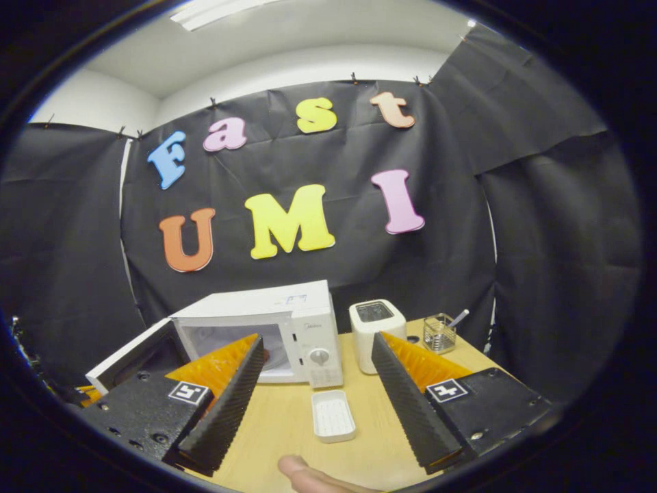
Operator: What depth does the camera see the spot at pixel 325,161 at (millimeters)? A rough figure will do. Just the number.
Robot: 894
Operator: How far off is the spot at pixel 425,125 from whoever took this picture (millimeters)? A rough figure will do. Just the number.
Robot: 856
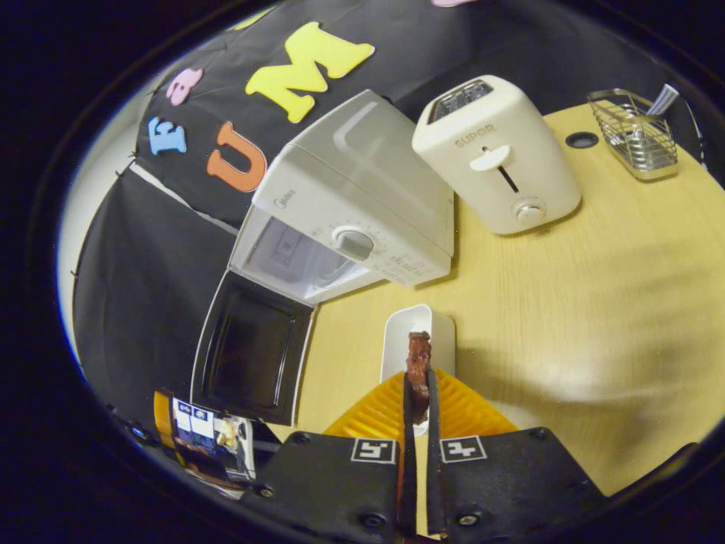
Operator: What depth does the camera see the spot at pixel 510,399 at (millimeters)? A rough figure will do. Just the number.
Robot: 155
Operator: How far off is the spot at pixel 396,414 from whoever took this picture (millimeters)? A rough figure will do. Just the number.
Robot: 89
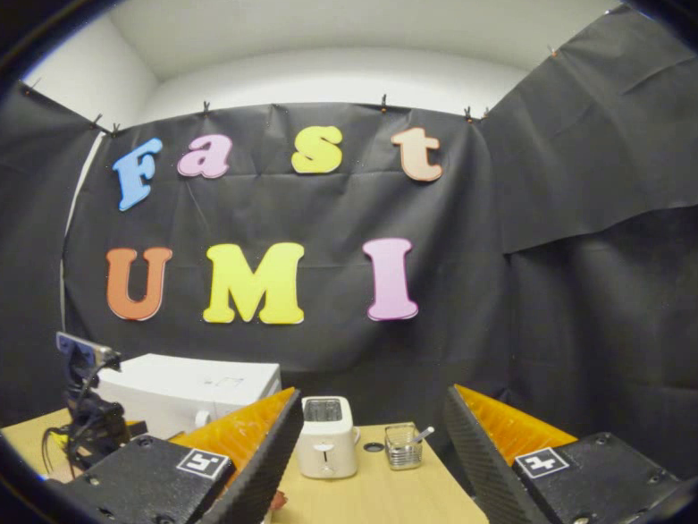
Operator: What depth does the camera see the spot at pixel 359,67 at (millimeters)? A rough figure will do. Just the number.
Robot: 1248
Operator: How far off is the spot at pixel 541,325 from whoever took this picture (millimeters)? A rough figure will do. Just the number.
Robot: 732
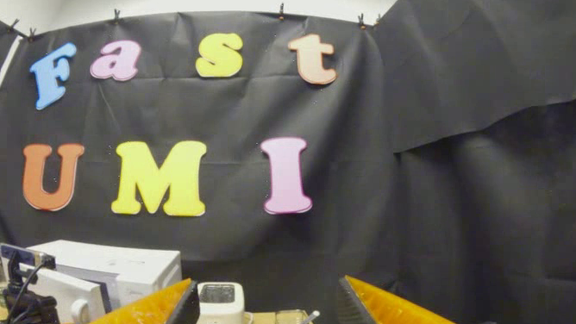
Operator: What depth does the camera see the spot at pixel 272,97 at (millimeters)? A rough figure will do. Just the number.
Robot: 1051
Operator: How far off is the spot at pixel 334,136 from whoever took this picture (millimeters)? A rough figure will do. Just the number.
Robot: 1051
